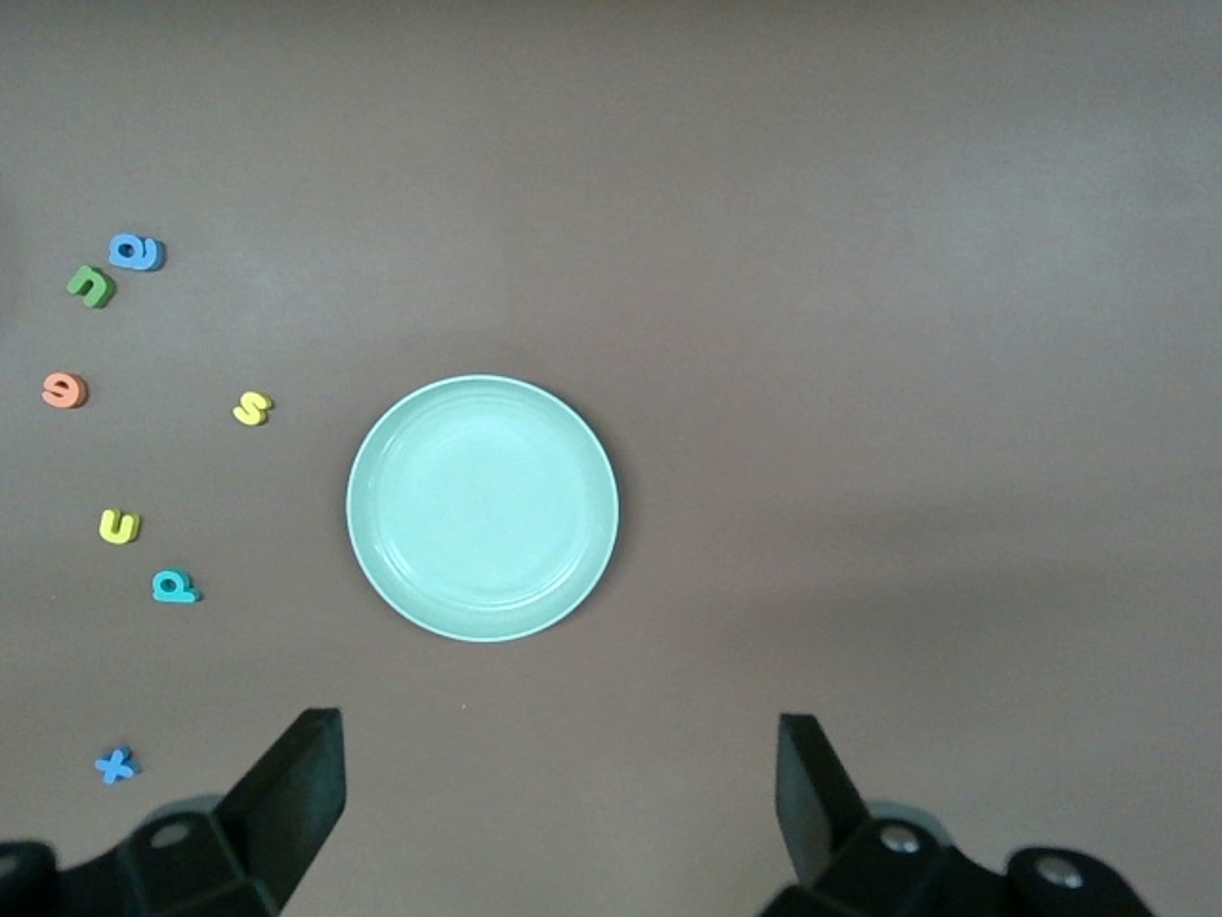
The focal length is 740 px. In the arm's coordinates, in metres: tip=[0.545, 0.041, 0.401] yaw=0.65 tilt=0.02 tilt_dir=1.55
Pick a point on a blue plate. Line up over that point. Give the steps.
Blue plate: pixel (482, 486)
Spot straight below the gripper: (589, 489)
Gap right in the image ≈ -0.082 m
Gap up in the image ≈ 0.002 m
Image right, in the arm's axes = (cos(yaw), sin(yaw)) = (cos(0.65), sin(0.65)) = (0.796, 0.605)
Image up, in the arm's axes = (-sin(yaw), cos(yaw)) = (-0.605, 0.796)
Move = gap right × image right + gap up × image up = -0.082 × (0.796, 0.605) + 0.002 × (-0.605, 0.796) = (-0.066, -0.048) m
New position = tip + move = (0.545, 0.041) + (-0.066, -0.048) = (0.479, -0.007) m
Length of the move = √((-0.066)² + (-0.048)²) = 0.082 m
Lined up to begin with (within 0.02 m)? 0.082 ≥ 0.02, so no
